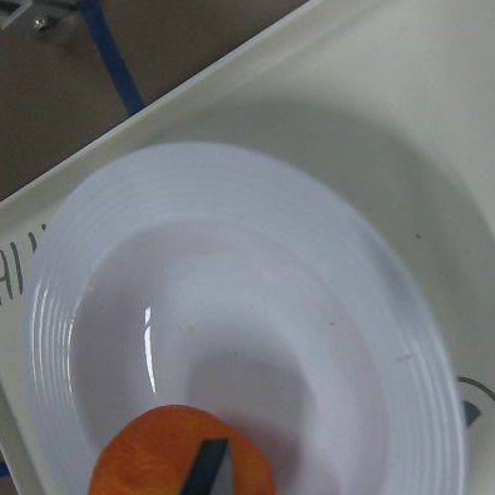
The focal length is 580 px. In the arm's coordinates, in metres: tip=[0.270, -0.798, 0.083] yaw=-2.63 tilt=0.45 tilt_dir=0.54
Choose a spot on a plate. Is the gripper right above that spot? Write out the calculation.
Plate: pixel (204, 277)
Where the gripper would land: (435, 375)
Offset right in the picture: about -0.106 m
Offset up in the picture: about 0.034 m
Picture right, in the arm's axes = (cos(yaw), sin(yaw)) = (cos(-2.63), sin(-2.63)) = (-0.872, -0.490)
Picture up, in the arm's axes = (-sin(yaw), cos(yaw)) = (0.490, -0.872)
Move = offset right * picture right + offset up * picture up = -0.106 * (-0.872, -0.490) + 0.034 * (0.490, -0.872) = (0.109, 0.022) m
New position = tip + move = (0.270, -0.798) + (0.109, 0.022) = (0.379, -0.776) m
Length of the move = sqrt(0.109^2 + 0.022^2) = 0.111 m
Lined up (within 0.02 m)? 0.111 >= 0.02, so no
